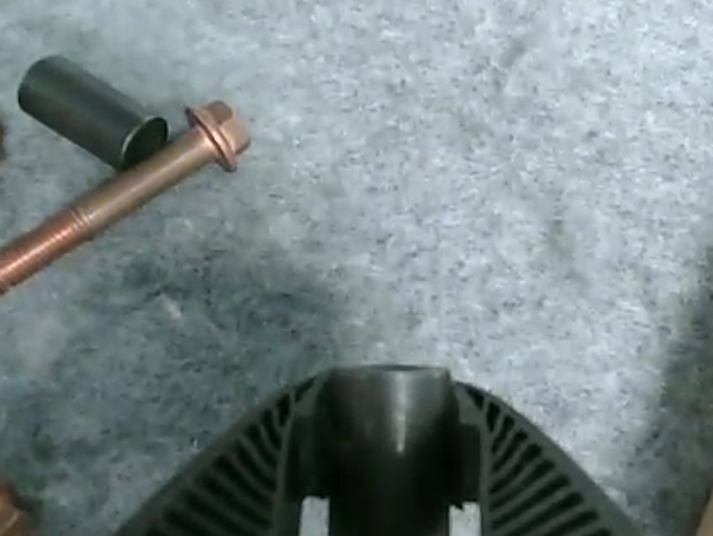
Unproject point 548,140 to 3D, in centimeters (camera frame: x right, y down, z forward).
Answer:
(5.7, -3.8, 22.4)

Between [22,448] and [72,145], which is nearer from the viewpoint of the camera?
[22,448]

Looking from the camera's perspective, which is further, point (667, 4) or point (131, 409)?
point (667, 4)

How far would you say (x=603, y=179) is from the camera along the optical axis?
219mm

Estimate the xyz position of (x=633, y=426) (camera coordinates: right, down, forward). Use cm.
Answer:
(6.9, 4.0, 18.8)

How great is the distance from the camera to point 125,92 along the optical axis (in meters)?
0.22

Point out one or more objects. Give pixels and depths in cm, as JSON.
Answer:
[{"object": "held sleeve", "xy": [387, 502], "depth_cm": 11.4}]

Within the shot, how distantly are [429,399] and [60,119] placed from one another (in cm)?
13.5

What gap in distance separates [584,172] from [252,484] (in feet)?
0.51

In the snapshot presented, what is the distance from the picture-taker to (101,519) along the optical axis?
17.3cm

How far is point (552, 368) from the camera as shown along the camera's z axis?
19.3 cm

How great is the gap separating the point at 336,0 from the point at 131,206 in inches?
3.73

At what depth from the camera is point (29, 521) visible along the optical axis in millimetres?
169

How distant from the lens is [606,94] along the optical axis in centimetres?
23.3

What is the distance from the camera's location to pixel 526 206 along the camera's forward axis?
213 millimetres

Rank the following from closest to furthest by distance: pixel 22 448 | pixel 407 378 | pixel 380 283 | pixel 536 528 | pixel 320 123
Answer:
pixel 536 528 → pixel 407 378 → pixel 22 448 → pixel 380 283 → pixel 320 123

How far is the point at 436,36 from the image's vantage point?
0.782 ft

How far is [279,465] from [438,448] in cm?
2.8
